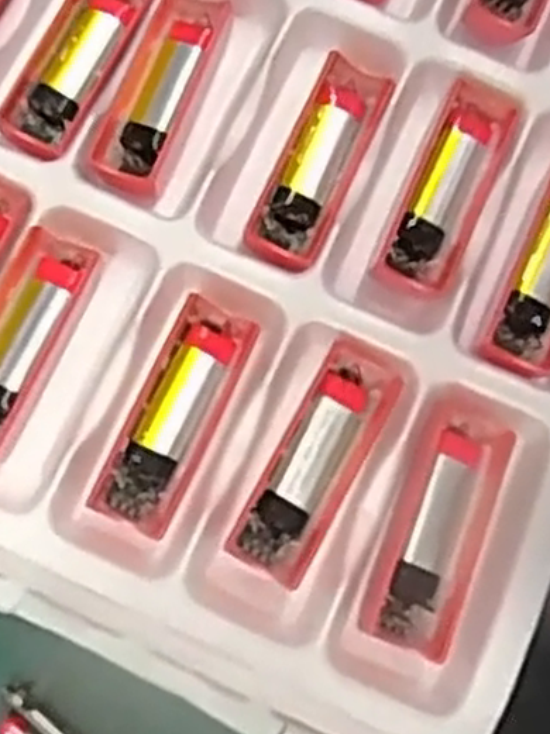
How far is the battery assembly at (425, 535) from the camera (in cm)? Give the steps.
Opposite edges: (465, 431), (400, 640)
True size: about 7.3 cm
Size in the image = sqrt((465 - 400)^2 + (640 - 431)^2) = 219 px
Focal length: about 1020 px
Depth = focal length * true size / size in the image = 1020 * 7.3 / 219 = 34.0 cm
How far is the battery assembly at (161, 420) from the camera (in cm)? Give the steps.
Opposite edges: (218, 324), (122, 519)
True size: about 7.5 cm
Size in the image = sqrt((218 - 122)^2 + (519 - 324)^2) = 217 px
Depth = focal length * true size / size in the image = 1020 * 7.5 / 217 = 35.3 cm
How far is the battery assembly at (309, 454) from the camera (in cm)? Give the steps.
Opposite edges: (356, 371), (256, 563)
True size: about 7.3 cm
Size in the image = sqrt((356 - 256)^2 + (563 - 371)^2) = 216 px
Depth = focal length * true size / size in the image = 1020 * 7.3 / 216 = 34.5 cm
